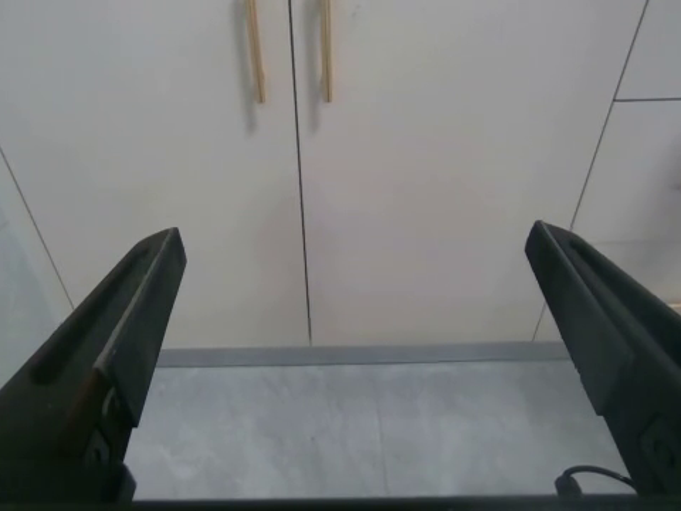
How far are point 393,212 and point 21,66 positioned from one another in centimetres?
51.6

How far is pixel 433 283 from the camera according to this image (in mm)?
782

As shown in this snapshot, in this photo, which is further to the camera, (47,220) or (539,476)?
(539,476)

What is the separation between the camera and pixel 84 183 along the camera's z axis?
637 millimetres

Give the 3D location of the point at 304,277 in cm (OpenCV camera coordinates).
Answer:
(-6.0, 3.6, 76.2)

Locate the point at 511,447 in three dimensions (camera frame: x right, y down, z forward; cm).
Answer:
(30.5, 34.3, 82.7)

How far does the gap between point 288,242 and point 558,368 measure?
0.632 meters

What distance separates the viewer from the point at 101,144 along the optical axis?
1.981 ft

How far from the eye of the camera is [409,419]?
868 mm

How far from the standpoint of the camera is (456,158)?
645 mm

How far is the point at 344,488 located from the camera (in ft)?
2.519

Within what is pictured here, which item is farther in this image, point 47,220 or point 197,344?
point 197,344

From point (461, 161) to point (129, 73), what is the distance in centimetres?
44.5

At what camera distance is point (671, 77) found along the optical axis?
1.956 feet

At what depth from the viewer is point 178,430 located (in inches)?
33.14

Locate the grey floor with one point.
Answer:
(368, 426)

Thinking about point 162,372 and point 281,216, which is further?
point 162,372

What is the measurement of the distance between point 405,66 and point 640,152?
36.4 centimetres
